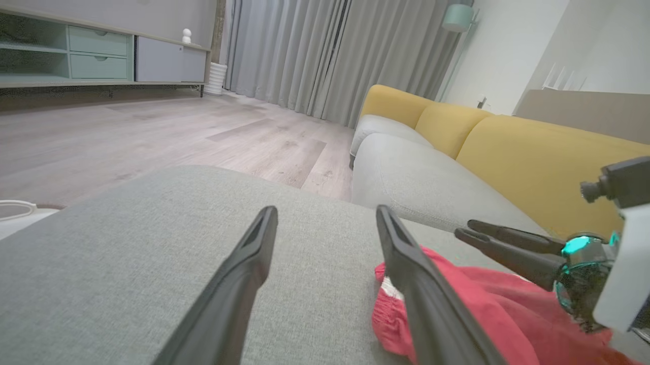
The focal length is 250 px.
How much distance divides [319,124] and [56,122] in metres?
2.427

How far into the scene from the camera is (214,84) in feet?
9.418

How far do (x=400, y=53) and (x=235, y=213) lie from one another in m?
3.593

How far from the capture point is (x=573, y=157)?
2.583 feet

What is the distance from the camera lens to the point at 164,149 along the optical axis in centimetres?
129.4

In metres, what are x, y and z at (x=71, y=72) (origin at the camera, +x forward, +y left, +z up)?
(1.328, 1.436, 0.685)

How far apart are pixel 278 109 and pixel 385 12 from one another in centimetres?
180.7

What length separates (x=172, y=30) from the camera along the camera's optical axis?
7.741 feet

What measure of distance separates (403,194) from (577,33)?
71.41 inches

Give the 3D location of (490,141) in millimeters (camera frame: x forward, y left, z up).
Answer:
(1288, -871, 275)

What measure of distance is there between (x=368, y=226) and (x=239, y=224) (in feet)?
0.626

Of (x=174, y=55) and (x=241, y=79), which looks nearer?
(x=174, y=55)

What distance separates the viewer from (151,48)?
1.791m

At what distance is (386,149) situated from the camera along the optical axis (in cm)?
112.5

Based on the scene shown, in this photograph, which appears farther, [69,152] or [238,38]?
[238,38]

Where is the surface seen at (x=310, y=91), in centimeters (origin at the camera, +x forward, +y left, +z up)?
(348.7, 20.8, 143.4)

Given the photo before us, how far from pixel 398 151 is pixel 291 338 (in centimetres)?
101.6

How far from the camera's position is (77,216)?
0.260m

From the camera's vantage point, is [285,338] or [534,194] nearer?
[285,338]

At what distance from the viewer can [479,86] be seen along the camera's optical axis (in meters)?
2.213

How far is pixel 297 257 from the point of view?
0.903 ft

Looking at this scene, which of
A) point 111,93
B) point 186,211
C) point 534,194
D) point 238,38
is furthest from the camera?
point 238,38

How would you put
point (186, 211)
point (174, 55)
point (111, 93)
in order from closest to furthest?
point (186, 211) < point (111, 93) < point (174, 55)
